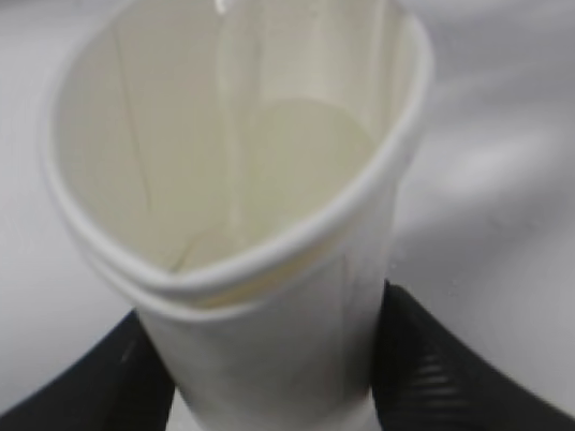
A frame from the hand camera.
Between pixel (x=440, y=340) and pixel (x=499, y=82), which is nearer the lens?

pixel (x=440, y=340)

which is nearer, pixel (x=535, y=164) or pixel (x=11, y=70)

pixel (x=535, y=164)

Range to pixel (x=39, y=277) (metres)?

0.219 meters

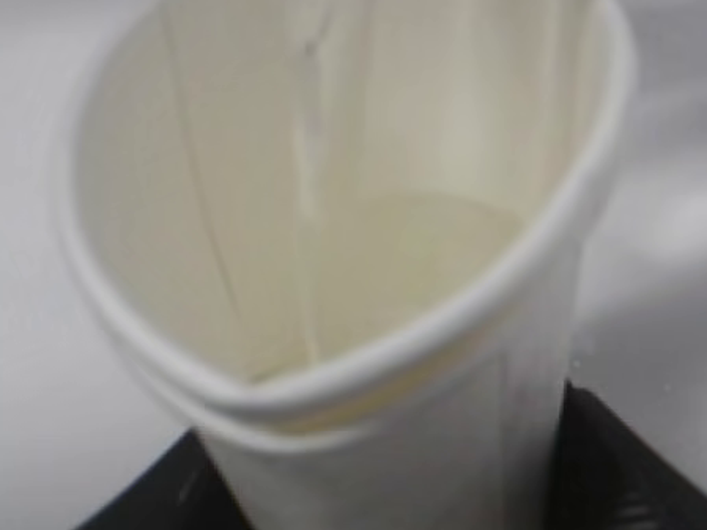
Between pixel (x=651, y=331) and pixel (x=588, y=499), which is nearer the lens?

pixel (x=588, y=499)

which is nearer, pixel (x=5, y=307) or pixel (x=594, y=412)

pixel (x=594, y=412)

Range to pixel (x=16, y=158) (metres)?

0.303 meters

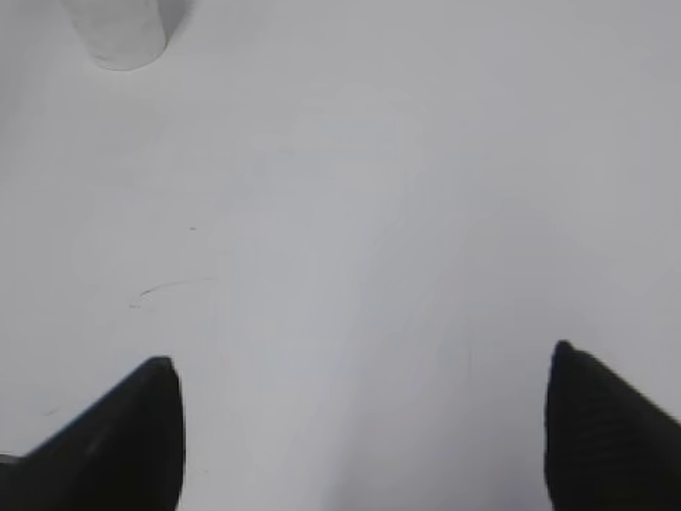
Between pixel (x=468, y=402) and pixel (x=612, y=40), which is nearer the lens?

pixel (x=468, y=402)

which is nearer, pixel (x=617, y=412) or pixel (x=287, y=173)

pixel (x=617, y=412)

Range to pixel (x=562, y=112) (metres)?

0.456 meters

